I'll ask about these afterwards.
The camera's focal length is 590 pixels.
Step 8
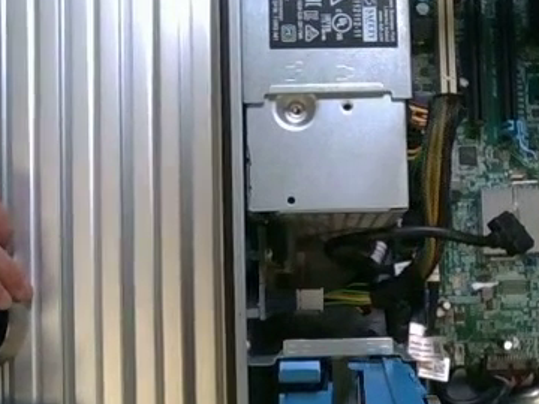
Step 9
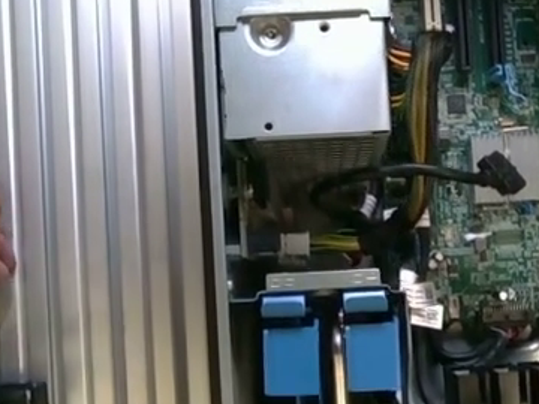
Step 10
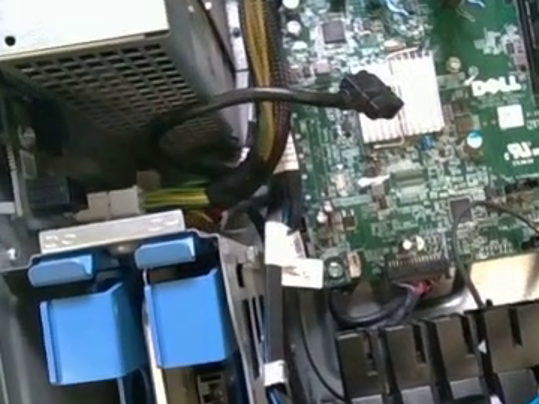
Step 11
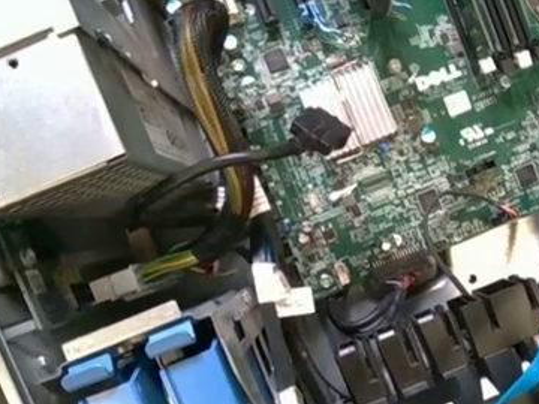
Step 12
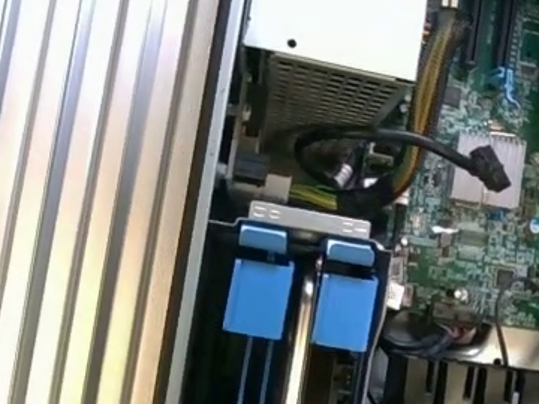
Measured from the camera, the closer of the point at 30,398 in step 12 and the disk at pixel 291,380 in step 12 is the disk at pixel 291,380 in step 12.
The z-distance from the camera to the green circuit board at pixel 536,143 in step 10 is 314mm.
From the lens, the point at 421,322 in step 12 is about 347mm away.
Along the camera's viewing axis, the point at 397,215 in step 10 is 316mm out.
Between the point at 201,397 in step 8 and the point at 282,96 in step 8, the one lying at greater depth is the point at 201,397 in step 8.
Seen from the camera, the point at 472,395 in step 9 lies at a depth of 273mm.
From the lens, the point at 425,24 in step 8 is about 383mm away.
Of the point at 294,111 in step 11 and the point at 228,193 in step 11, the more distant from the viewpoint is the point at 294,111 in step 11.
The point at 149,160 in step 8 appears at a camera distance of 420mm.
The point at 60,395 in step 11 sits 218mm from the camera.
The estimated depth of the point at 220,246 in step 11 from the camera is 283mm.
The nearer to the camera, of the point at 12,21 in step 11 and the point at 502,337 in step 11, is the point at 12,21 in step 11.
